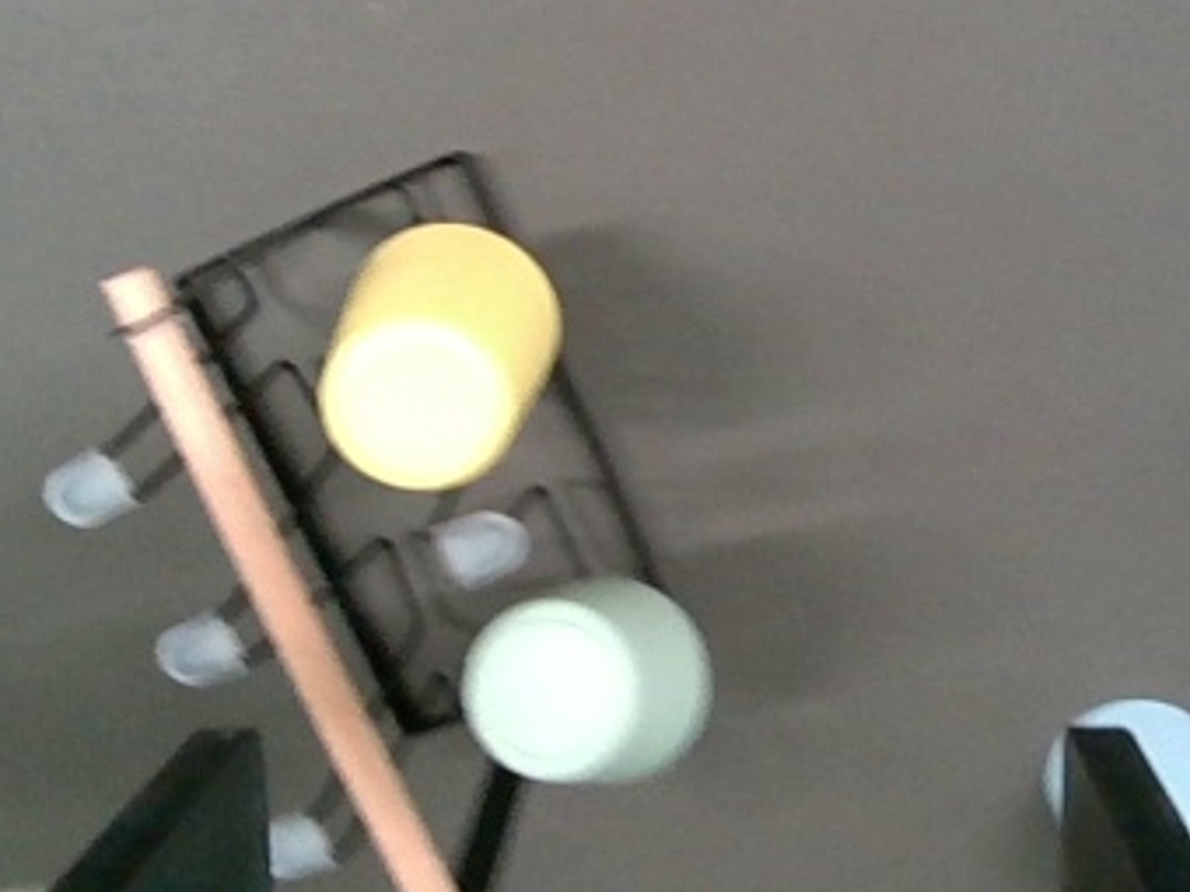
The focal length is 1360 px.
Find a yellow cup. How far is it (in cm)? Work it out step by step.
Position in the image: (449, 330)
Endpoints: (345, 309), (532, 403)
Span in the image = √((532 - 345)² + (403 - 309)²) = 209 px
Actual span ≈ 6.6 cm
Depth = focal length · actual span / span in the image = 1360 · 6.6 / 209 = 42.9 cm
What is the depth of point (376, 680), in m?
0.599
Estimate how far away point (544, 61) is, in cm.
54.2
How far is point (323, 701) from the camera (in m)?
0.410
